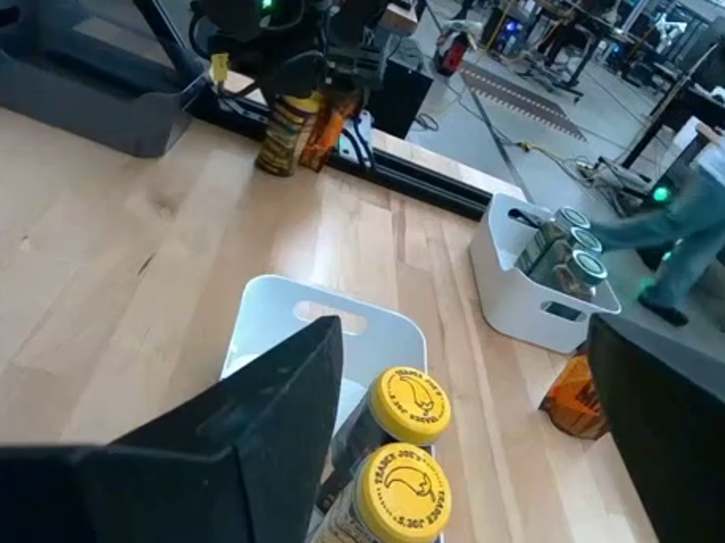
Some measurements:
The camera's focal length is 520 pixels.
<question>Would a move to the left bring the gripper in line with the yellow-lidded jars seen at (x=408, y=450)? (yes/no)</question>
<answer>Yes</answer>
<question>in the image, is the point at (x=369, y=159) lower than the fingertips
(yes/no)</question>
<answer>No</answer>
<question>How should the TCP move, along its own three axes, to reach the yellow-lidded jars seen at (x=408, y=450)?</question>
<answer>Left by 1.1 cm / down by 13.2 cm / forward by 11.7 cm</answer>
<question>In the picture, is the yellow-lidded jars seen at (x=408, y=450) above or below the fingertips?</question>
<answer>Below</answer>
